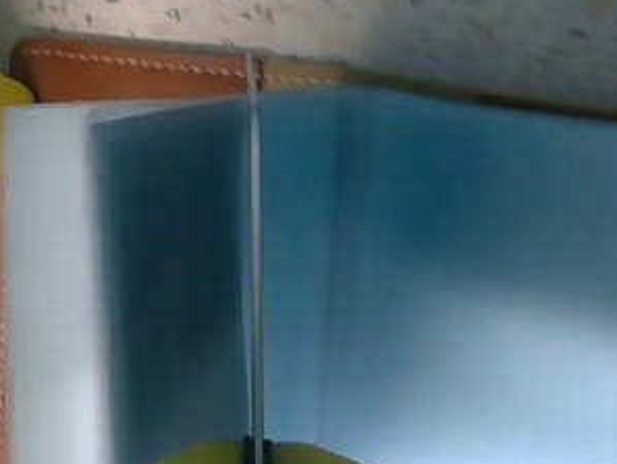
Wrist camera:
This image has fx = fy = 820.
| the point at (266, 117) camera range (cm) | 13.2 |
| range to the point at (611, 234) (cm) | 12.2 |
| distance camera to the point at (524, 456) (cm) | 13.5 |
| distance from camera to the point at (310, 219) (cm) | 13.8 |
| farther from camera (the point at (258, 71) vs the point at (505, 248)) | point at (258, 71) |
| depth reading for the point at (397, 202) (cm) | 13.5 |
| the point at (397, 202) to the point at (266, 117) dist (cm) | 2.6 |
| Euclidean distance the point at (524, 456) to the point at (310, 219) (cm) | 5.1 |
